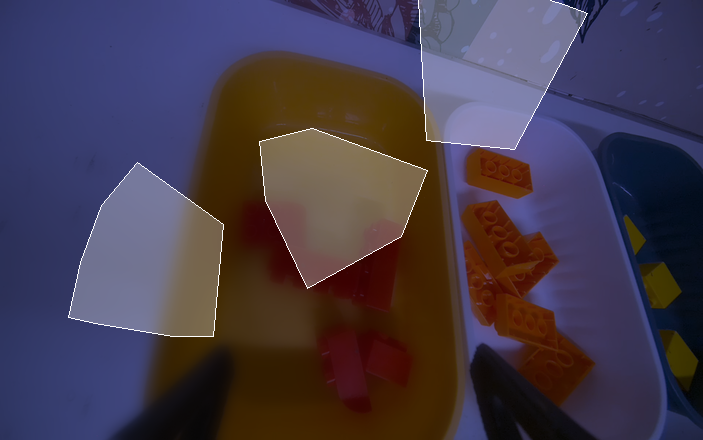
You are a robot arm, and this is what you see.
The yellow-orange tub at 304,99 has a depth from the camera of 20.8 cm.
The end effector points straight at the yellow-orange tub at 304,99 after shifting 3.6 cm left and 7.5 cm up.
